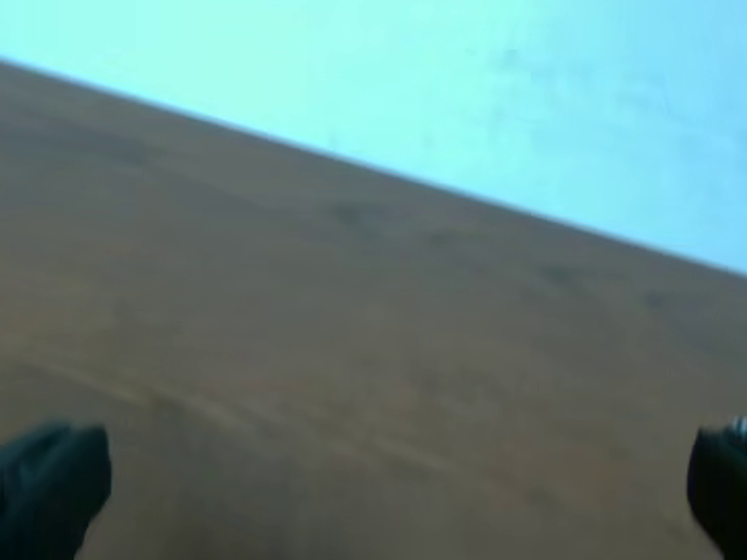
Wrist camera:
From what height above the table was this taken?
The camera is at 30.7 centimeters.
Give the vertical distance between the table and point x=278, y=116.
It's 2.5 centimeters up.
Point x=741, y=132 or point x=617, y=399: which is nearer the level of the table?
It's point x=617, y=399.
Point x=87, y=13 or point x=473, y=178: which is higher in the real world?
Point x=87, y=13 is higher.
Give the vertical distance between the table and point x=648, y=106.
It's 13.8 centimeters up.
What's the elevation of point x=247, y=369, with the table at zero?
Its height is 0.0 centimeters.
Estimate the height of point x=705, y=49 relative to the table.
Its height is 19.9 centimeters.
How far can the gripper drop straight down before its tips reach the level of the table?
The drop is 23.0 centimeters.
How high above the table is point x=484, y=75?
Its height is 12.1 centimeters.
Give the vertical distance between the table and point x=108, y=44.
Its height is 4.7 centimeters.
